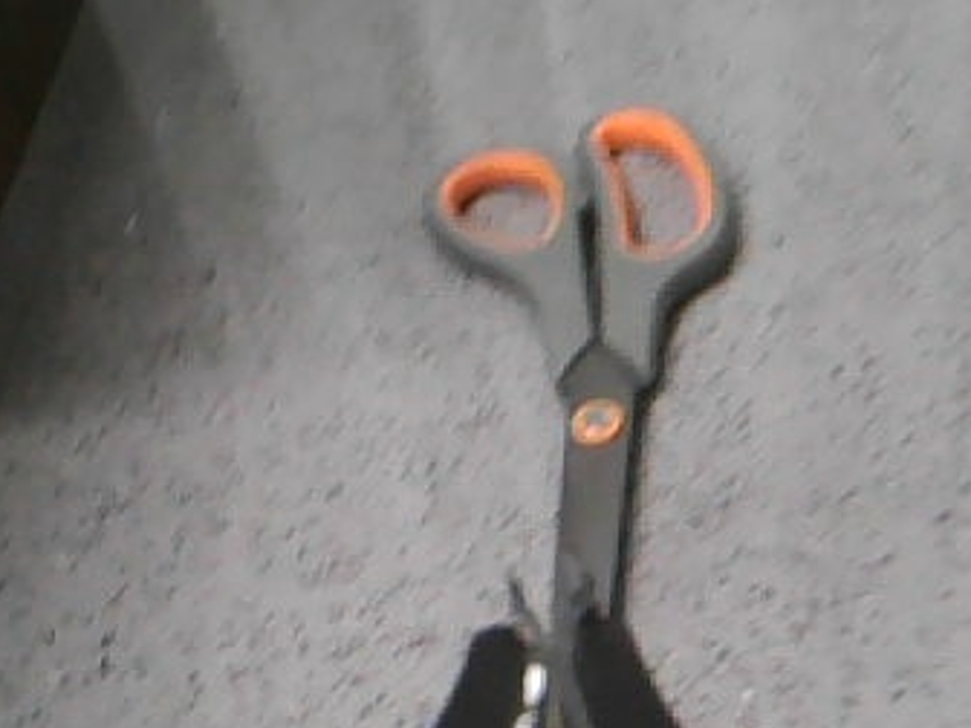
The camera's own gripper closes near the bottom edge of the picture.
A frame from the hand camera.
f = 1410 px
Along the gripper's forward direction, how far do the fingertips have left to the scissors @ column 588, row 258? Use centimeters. 24 cm
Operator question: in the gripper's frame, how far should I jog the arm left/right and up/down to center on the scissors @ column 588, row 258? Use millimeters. 12 mm right; 34 mm down
